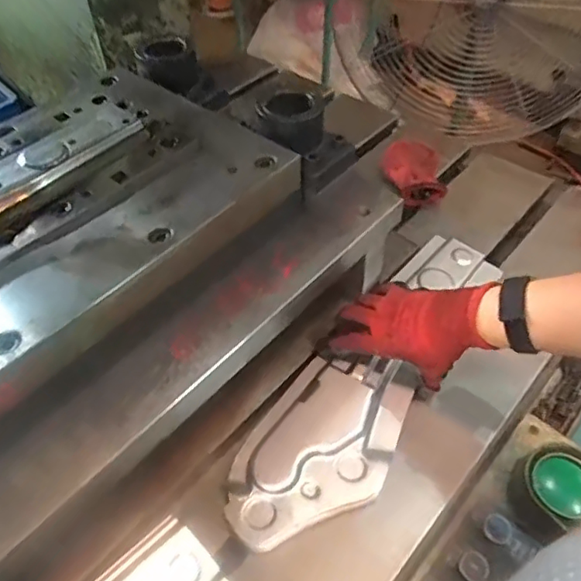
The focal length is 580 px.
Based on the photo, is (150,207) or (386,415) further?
(386,415)

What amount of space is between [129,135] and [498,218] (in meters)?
0.536

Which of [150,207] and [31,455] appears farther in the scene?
[150,207]

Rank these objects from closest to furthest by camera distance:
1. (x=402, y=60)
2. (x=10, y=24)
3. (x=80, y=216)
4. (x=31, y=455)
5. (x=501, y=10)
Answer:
(x=31, y=455) < (x=80, y=216) < (x=10, y=24) < (x=501, y=10) < (x=402, y=60)

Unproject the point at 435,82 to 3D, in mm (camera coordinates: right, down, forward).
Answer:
(674, -965, 2706)

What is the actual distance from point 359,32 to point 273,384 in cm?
234.1

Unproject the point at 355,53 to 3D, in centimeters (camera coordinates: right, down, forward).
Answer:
(29.5, -106.6, 262.8)

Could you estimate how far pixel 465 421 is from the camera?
2.050ft

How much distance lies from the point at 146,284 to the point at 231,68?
0.970m

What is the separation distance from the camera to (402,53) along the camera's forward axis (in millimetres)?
2564

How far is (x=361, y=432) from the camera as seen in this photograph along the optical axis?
1.934 feet

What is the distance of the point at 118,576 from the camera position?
0.434 metres

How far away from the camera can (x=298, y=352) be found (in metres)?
0.646

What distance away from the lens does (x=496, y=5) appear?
1.355m

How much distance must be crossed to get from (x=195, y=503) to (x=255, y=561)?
3.15 inches

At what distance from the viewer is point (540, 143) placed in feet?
8.715

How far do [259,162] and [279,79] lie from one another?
637 mm

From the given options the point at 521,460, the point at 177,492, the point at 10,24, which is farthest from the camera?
the point at 10,24

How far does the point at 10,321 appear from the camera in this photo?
444 mm

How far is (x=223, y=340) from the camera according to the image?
0.524 m

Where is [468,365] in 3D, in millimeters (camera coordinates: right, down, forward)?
(200, 84, 657)

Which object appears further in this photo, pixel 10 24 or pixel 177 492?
pixel 10 24

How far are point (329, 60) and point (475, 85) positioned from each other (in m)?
0.680
